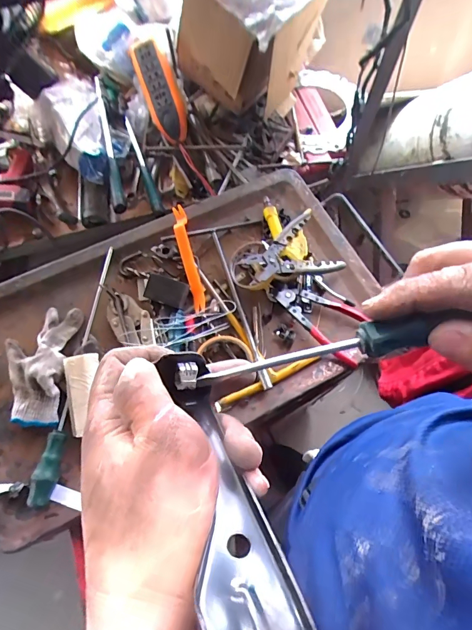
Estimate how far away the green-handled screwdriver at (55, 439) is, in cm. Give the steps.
Edge pixels: (112, 252), (27, 506)
Actual size across the line of sight ≈ 40.8 cm
Apparent size = √((112 - 27)² + (506 - 252)²) = 268 px
Focal length ≈ 380 px
Depth = focal length · actual size / apparent size = 380 · 40.8 / 268 = 57.9 cm
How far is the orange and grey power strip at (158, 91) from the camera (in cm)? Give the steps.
Edge pixels: (143, 40), (180, 143)
Actual size across the line of sight ≈ 25.3 cm
Apparent size = √((180 - 143)² + (143 - 40)²) = 109 px
Depth = focal length · actual size / apparent size = 380 · 25.3 / 109 = 88.2 cm
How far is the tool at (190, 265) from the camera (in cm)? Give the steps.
Edge pixels: (176, 207), (201, 311)
Actual size across the line of sight ≈ 18.4 cm
Apparent size = √((201 - 176)² + (311 - 207)²) = 107 px
Depth = focal length · actual size / apparent size = 380 · 18.4 / 107 = 65.3 cm
